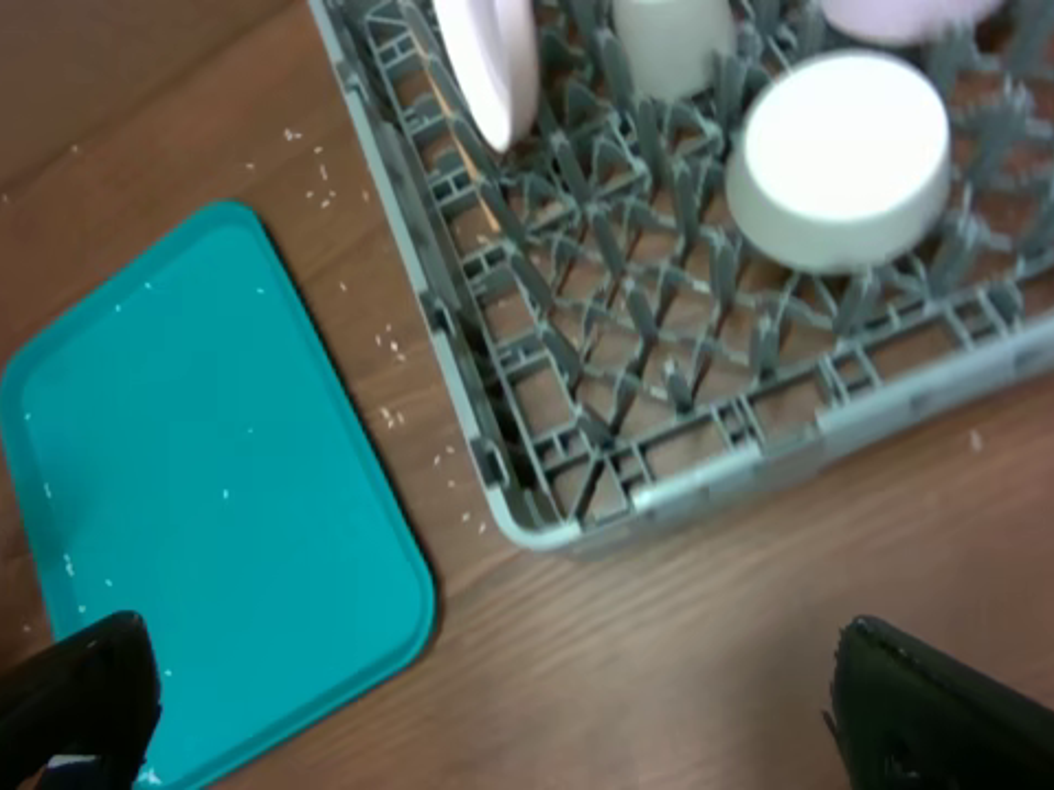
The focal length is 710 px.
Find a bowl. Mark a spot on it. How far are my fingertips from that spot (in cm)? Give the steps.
Where the fingertips would meet: at (491, 653), depth ≈ 9.5 cm
Bowl: at (839, 161), depth ≈ 37.6 cm
Ahead = object depth − fingertip depth = 37.6 − 9.5 = 28.1 cm
Right of the fingertips ≈ 18.5 cm
Down from the fingertips ≈ -15.8 cm
Total distance = √(ahead² + right² + down²) = √(28.1² + 18.5² + (-15.8)²) = 37.2 cm
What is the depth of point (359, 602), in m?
0.492
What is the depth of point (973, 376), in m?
0.345
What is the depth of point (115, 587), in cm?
55.9
